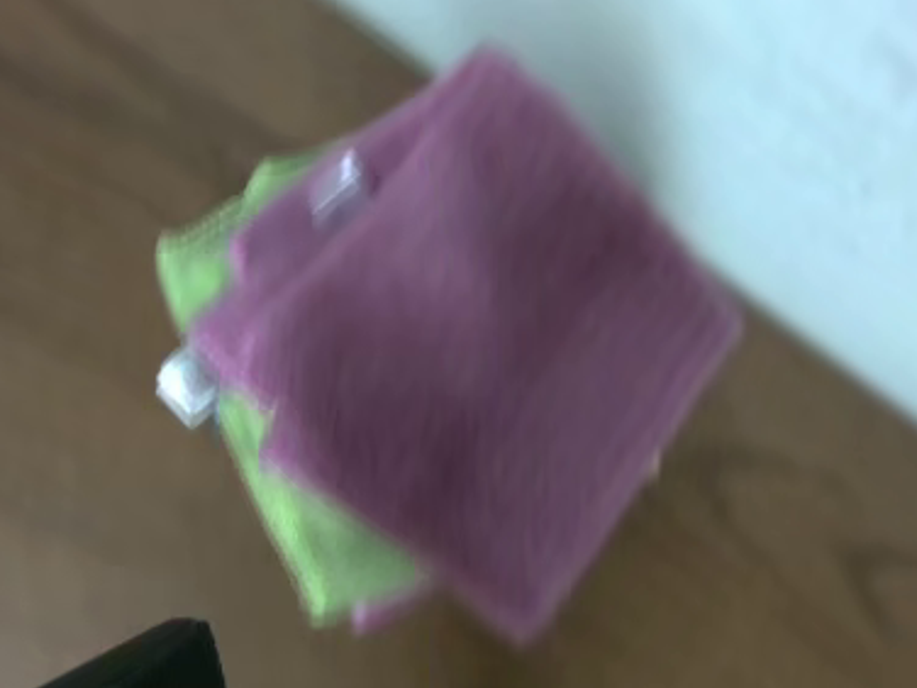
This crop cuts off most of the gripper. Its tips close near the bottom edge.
### Left/right offset of the green cloth at column 320, row 542 with respect to the end effector? Use centimeters. Just the number. Use signs: + is left.
+8.6

### Compute the distance from the fingertips to the purple top cloth at column 462, row 347. Use centimeters. Just the number.
16.6

### Is the green cloth at column 320, row 542 beyond where the jaws end up after a 35 centimetres advance along their pointing direction? Yes or no?
No

